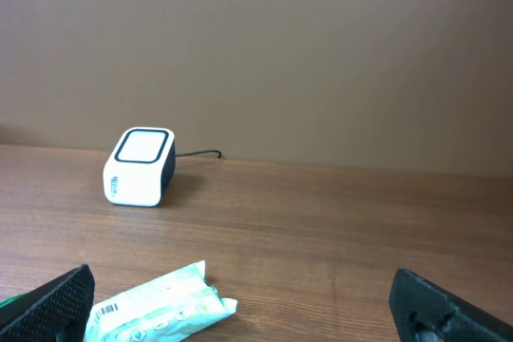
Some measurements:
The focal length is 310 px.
how far is the white barcode scanner in front of gripper along the direction its pointing
Answer: 34.4cm.
For a straight-on approach to the wipes packet, what lateral and vertical repositioning does the gripper need first?
Answer: 6.0cm left, 14.6cm down.
Along the approach axis only, how far from the fingertips to the wipes packet?
Answer: 12.1cm.
What lateral offset separates the white barcode scanner from the gripper's fingertips?
Answer: 15.2cm left.
